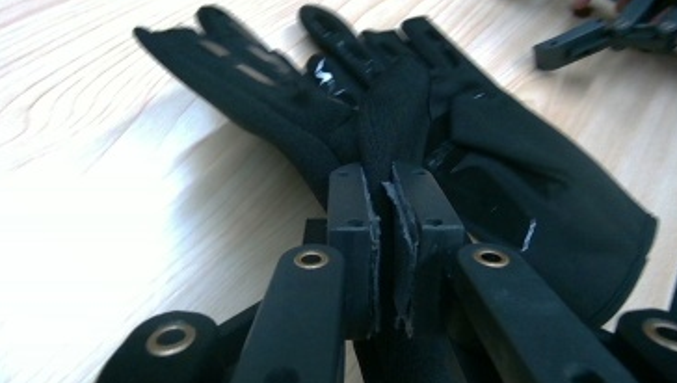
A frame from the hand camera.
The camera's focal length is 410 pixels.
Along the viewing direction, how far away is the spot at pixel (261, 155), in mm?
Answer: around 192 millimetres
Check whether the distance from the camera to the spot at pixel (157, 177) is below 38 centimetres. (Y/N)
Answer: Y
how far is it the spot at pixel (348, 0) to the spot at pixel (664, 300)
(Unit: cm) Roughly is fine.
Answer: around 25 centimetres
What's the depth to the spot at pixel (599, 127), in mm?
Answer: around 258 millimetres
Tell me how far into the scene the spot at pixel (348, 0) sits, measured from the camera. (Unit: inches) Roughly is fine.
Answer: around 10 inches
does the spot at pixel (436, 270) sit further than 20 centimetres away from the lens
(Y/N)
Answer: N
